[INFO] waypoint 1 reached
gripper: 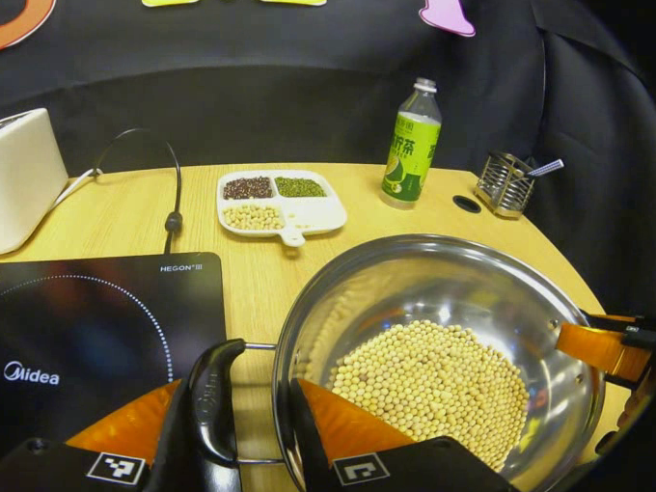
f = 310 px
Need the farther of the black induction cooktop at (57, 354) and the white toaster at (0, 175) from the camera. the white toaster
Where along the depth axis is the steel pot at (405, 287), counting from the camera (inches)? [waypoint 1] 9.4 inches
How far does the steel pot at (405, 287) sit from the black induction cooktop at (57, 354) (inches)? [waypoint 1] 10.1 inches
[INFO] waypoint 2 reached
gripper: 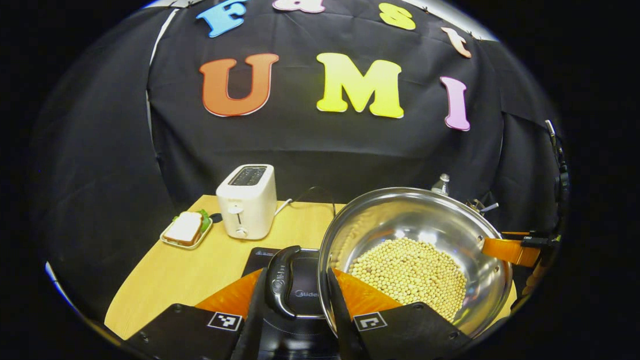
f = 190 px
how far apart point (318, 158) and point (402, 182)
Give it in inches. 14.9 inches
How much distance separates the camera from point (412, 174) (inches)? 28.4 inches
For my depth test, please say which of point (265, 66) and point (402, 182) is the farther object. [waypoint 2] point (402, 182)
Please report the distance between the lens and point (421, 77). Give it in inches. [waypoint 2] 22.4 inches
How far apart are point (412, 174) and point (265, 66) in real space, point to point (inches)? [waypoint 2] 29.8 inches
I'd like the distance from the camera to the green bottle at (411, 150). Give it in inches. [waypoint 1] 14.0 inches
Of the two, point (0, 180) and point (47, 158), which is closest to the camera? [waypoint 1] point (0, 180)
